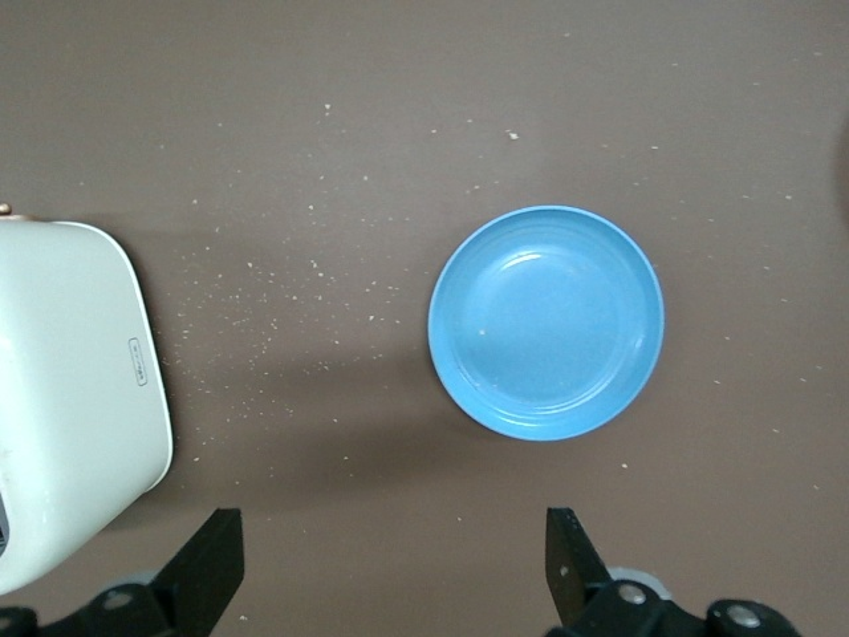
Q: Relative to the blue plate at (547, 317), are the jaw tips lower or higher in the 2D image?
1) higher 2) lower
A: 2
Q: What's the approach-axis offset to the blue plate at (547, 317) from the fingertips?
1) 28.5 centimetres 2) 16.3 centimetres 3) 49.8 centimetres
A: 1
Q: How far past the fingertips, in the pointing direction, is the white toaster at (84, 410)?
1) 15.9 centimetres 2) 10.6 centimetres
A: 1
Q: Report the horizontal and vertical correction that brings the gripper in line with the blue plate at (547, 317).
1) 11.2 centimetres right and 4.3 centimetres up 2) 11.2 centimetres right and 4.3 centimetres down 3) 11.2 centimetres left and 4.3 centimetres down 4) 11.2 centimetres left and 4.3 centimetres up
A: 1
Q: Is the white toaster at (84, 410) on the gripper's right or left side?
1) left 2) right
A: 1
